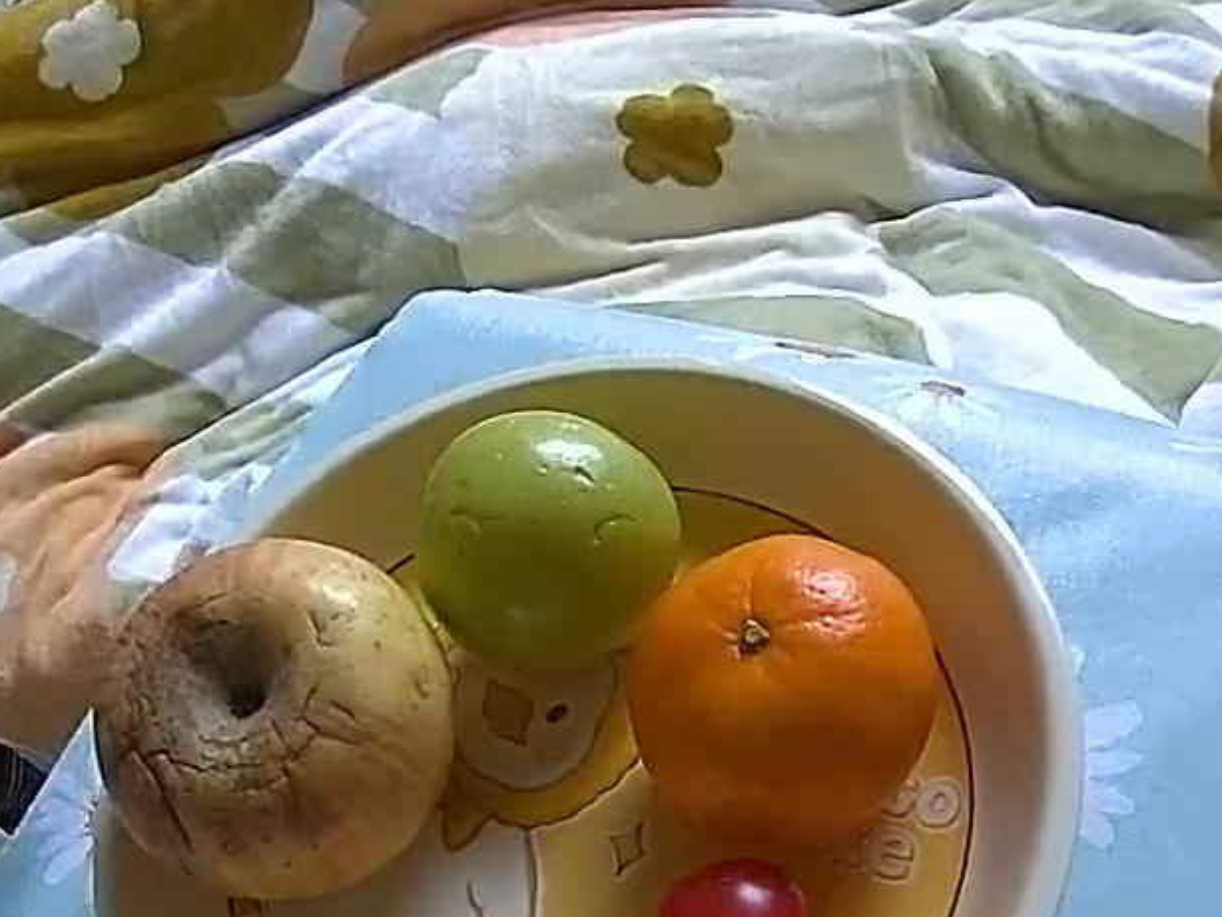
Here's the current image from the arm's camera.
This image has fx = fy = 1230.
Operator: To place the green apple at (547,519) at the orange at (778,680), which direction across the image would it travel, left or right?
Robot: Right
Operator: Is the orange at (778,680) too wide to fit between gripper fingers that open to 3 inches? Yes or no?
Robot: No
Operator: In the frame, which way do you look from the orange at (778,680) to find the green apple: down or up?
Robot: Up
